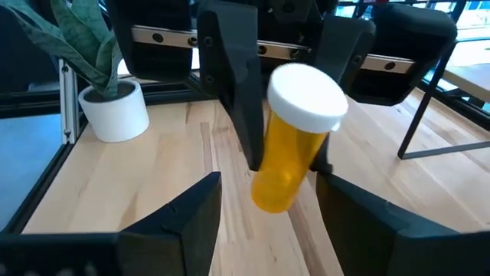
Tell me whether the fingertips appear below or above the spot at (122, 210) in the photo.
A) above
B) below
A
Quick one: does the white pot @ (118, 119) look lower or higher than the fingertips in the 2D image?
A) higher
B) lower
A
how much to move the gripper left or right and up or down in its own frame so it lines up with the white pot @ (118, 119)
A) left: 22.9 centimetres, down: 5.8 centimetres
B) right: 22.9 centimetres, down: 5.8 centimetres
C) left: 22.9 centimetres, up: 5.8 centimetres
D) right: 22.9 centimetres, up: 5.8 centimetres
A
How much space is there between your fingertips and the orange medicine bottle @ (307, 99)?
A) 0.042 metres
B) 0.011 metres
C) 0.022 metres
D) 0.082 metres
A
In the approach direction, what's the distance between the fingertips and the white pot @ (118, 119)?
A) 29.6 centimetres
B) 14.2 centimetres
A
